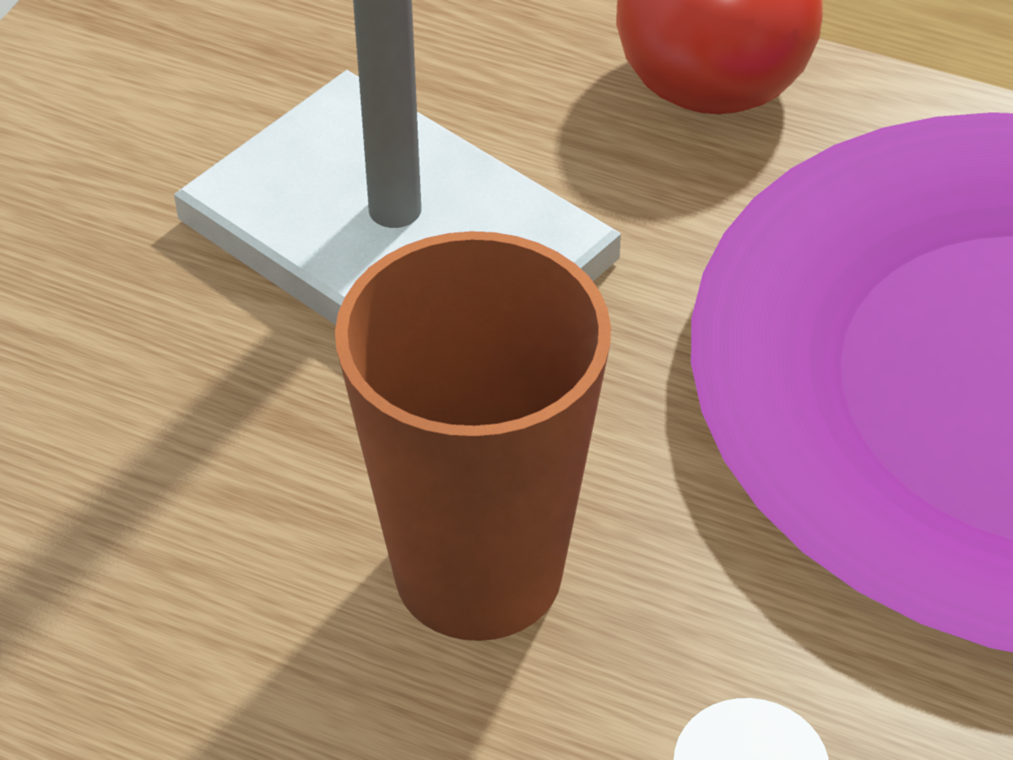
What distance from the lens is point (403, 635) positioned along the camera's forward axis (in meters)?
0.563

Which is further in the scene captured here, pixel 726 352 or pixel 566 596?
pixel 726 352

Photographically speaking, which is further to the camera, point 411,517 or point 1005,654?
point 1005,654

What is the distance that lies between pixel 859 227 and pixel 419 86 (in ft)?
0.527

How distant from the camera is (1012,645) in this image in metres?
0.542

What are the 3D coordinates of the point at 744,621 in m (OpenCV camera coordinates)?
(0.065, 0.066, 0.565)

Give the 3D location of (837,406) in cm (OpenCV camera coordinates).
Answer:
(9.7, 0.8, 60.8)

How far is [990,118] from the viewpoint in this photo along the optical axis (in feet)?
2.214

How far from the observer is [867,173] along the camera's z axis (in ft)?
2.170

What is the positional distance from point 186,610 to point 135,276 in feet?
0.424

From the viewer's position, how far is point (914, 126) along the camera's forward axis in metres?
0.672

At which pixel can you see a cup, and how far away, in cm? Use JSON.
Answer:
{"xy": [474, 366], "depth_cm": 55.1}

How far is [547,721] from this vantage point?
1.788 ft

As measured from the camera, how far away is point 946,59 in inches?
78.87

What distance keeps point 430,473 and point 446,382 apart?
61 mm

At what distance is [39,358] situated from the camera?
62.8 centimetres

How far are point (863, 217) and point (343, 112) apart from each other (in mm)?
171

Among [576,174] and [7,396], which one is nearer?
[7,396]
